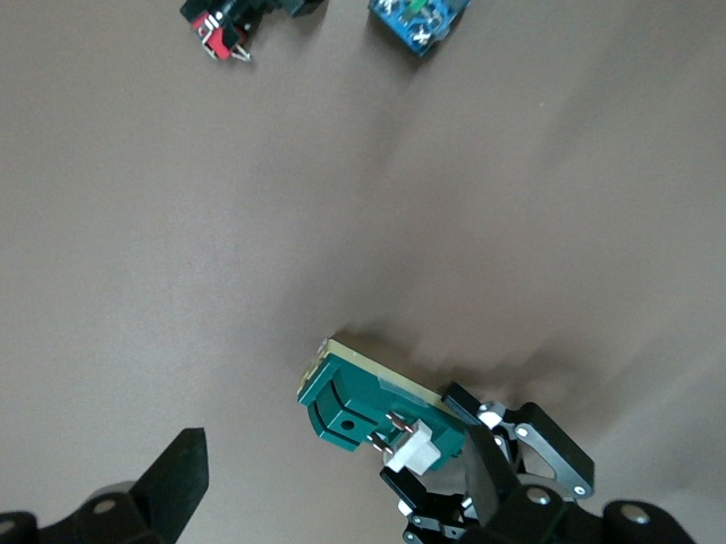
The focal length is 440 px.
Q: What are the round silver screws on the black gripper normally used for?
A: Fastening parts together
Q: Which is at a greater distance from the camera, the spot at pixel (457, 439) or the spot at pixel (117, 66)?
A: spot at pixel (457, 439)
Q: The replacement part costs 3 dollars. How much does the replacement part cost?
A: 3 dollars
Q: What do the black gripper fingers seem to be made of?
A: They seem to be made of hard black plastic or coated metal.
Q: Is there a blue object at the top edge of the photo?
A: Yes, there is.
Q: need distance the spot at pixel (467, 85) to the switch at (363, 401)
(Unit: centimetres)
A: 19.1
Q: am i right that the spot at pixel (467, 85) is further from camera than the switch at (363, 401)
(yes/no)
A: no
